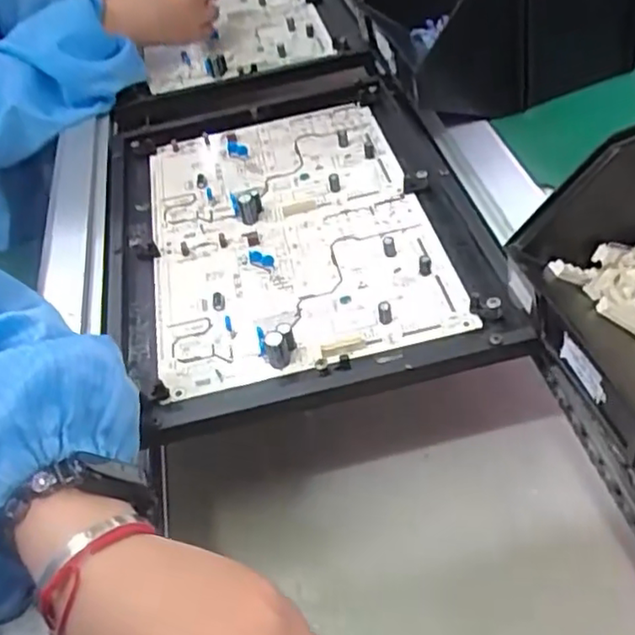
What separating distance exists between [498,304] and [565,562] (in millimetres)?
155

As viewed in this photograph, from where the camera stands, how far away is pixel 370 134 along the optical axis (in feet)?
1.832

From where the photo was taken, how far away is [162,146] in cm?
57.1

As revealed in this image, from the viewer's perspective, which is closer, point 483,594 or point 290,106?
point 483,594

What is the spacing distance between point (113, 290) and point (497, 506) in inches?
11.63

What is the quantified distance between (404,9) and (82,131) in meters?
0.395

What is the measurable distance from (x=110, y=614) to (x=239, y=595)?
4.7 centimetres

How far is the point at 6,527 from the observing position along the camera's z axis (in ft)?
0.908

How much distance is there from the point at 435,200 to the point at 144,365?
0.241 metres

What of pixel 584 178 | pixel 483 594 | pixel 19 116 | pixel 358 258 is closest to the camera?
pixel 584 178

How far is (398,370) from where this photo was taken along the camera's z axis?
1.220ft

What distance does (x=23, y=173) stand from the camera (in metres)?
0.727

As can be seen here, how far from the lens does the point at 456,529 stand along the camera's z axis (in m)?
0.405

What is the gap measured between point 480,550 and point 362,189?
269 mm

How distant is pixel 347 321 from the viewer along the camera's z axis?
410 mm

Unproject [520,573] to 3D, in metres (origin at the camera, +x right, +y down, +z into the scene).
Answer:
(0.119, 0.151, 0.383)

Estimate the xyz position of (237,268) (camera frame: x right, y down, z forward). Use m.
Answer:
(-0.056, -0.035, 0.459)

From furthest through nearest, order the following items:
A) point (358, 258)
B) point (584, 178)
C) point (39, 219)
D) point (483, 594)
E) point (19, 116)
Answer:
point (39, 219)
point (19, 116)
point (358, 258)
point (483, 594)
point (584, 178)

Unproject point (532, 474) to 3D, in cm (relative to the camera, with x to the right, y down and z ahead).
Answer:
(14.0, 10.2, 42.3)

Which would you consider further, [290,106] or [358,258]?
[290,106]

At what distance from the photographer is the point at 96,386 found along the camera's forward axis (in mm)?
319

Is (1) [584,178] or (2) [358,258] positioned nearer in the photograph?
(1) [584,178]

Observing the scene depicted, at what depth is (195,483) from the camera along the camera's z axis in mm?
424
